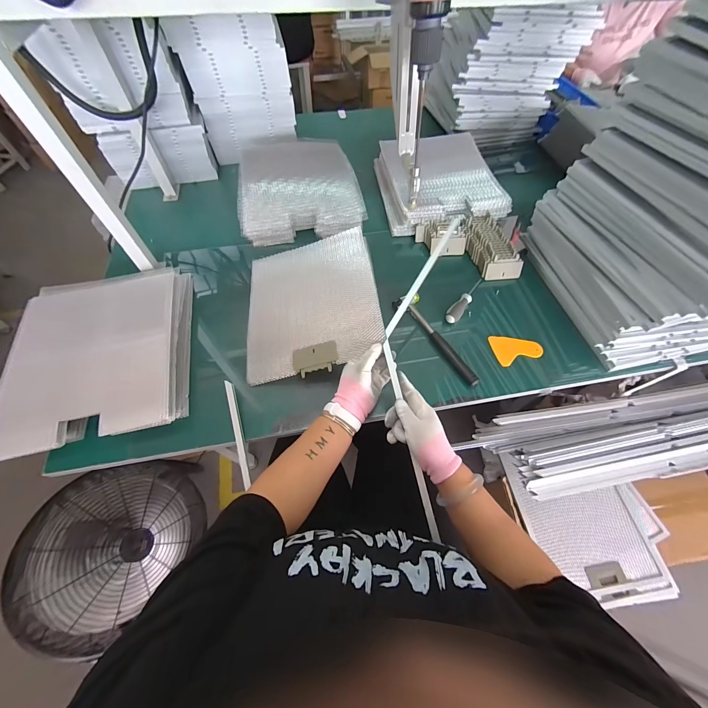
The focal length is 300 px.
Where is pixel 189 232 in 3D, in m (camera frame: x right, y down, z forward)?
(-0.441, -0.326, 0.809)

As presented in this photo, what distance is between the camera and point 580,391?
3.709 ft

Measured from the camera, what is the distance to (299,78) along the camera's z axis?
2026 millimetres

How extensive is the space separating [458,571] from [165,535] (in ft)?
3.119

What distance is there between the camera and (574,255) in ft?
2.015

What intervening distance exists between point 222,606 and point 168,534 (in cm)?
88.1

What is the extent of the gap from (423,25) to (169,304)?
583 mm

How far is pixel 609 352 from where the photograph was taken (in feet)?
1.927

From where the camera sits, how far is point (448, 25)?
966 mm

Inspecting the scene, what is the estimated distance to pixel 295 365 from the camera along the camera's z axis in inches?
22.46

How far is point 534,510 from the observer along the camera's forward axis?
740mm

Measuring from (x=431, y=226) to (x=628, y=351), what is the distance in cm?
49.3

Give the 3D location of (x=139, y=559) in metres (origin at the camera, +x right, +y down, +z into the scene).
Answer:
(-0.586, 0.560, 0.822)

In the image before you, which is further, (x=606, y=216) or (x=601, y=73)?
(x=601, y=73)

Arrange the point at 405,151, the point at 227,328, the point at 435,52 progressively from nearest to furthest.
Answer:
the point at 435,52
the point at 405,151
the point at 227,328

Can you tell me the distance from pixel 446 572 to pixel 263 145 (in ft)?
3.255

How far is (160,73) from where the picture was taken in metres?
0.660

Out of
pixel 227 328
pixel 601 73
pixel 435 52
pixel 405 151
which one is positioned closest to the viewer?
pixel 435 52

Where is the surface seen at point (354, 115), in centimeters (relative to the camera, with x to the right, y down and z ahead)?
(0.2, -88.0, 111.3)

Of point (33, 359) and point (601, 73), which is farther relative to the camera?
point (601, 73)

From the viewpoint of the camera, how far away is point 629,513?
0.743 meters

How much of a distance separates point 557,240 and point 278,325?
0.619m

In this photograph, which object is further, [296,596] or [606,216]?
[606,216]
